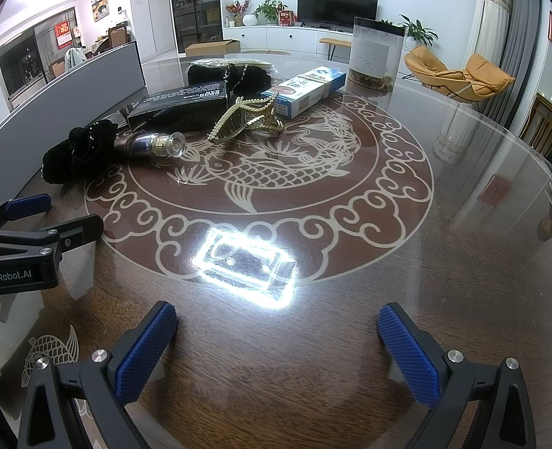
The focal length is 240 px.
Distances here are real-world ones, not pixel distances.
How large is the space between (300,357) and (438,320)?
83 mm

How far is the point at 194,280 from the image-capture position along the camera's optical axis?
125 mm

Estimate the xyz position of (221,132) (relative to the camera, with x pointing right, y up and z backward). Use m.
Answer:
(-0.045, 0.077, -0.186)

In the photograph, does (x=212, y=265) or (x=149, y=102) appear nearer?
(x=212, y=265)

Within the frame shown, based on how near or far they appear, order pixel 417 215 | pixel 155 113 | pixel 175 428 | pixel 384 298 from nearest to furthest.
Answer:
pixel 175 428 → pixel 384 298 → pixel 417 215 → pixel 155 113

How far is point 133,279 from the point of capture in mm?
124

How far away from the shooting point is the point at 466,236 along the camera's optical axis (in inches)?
5.64

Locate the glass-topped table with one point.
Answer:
(467, 209)

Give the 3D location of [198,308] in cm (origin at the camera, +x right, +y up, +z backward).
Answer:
(-4.0, -4.3, -11.5)

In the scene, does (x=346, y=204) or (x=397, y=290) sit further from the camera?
(x=346, y=204)

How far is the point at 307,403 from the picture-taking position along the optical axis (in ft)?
0.282

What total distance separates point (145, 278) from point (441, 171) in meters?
0.265

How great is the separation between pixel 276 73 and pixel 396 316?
403mm

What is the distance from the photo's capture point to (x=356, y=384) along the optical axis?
0.090 metres

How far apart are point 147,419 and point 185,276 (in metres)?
0.084

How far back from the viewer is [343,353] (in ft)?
0.331

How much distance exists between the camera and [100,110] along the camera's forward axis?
11.89 inches

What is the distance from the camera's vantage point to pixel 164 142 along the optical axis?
0.175 m
